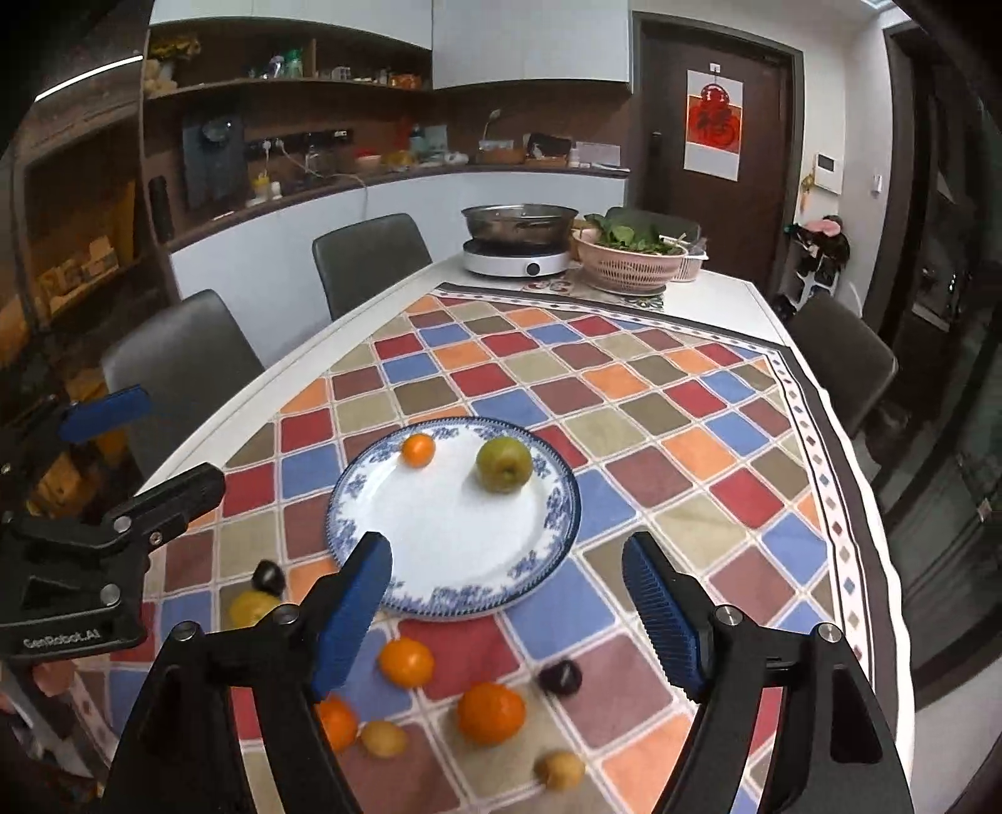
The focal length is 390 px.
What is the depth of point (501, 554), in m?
0.29
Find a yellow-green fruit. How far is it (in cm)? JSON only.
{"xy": [502, 459], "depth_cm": 31.9}
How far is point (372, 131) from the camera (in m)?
1.53
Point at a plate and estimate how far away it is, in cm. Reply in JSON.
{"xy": [471, 549], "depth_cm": 29.5}
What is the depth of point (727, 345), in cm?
58.5
